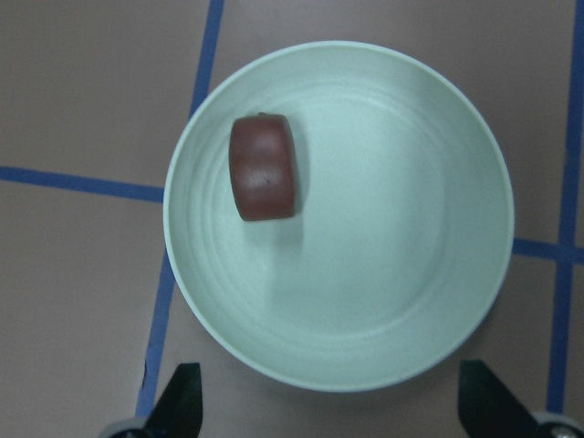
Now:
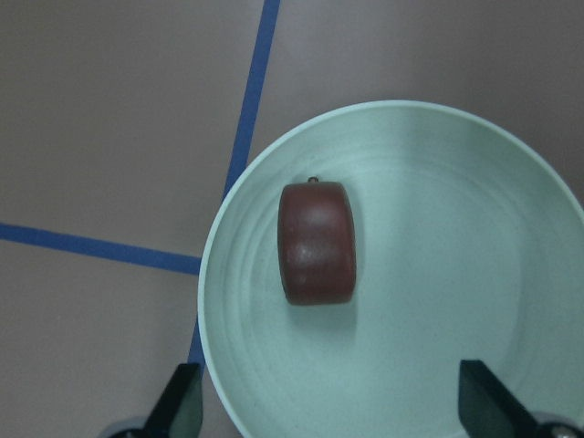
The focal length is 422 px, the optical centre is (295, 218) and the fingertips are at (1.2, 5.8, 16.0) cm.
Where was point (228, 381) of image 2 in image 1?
[193, 288]
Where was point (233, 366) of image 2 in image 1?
[197, 276]
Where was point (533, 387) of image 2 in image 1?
[453, 285]
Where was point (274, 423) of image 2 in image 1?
[233, 321]
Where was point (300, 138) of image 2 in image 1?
[248, 78]
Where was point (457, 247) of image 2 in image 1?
[390, 171]
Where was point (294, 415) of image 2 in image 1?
[250, 315]
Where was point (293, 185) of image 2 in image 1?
[241, 117]
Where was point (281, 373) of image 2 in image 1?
[239, 282]
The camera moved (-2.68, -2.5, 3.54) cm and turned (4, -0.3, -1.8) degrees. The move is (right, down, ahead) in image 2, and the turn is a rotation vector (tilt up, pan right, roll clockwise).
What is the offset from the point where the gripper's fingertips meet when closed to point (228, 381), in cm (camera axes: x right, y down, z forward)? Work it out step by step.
Same point in image 1: (193, 288)
Lens distortion: small
Corrected for the turn = (193, 288) rotated by (-4, 0.3, 1.8) degrees = (191, 315)
Parallax in y = 315 - 381 = -66 px
Pixels from centre = 315 - 218 = 97 px
Depth = (focal length * move down - pixels from centre * move ahead) / parallax = (422 * (-2.5) - 97 * 3.54) / (-66) = (-1055 - 343.38) / (-66) = -1398.38 / (-66) = 21.2 cm
Right of the camera = (x - centre x) * depth / focal length = (228 - 295) * 21.2 / 422 = -3.4 cm
Down from the camera = (y - centre y) * depth / focal length = (381 - 218) * 21.2 / 422 = 8.2 cm
From the fingertips = (right, down, depth) - fingertips = (-3.4, 8.2, 21.2) - (1.2, 5.8, 16.0) = (-4.6, 2.4, 5.2) cm
Would closing now pinch that exact spot? no
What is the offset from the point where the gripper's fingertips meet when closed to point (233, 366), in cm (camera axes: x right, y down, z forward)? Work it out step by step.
Same point in image 1: (197, 276)
Lens distortion: small
Corrected for the turn = (197, 276) rotated by (-4, 0.3, 1.8) degrees = (196, 303)
Parallax in y = 303 - 366 = -63 px
Pixels from centre = 303 - 218 = 85 px
Depth = (focal length * move down - pixels from centre * move ahead) / parallax = (422 * (-2.5) - 85 * 3.54) / (-63) = (-1055 - 300.9) / (-63) = -1355.9 / (-63) = 21.5 cm
Right of the camera = (x - centre x) * depth / focal length = (233 - 295) * 21.5 / 422 = -3.2 cm
Down from the camera = (y - centre y) * depth / focal length = (366 - 218) * 21.5 / 422 = 7.5 cm
From the fingertips = (right, down, depth) - fingertips = (-3.2, 7.5, 21.5) - (1.2, 5.8, 16.0) = (-4.4, 1.7, 5.5) cm
Would closing now pinch that exact spot? no
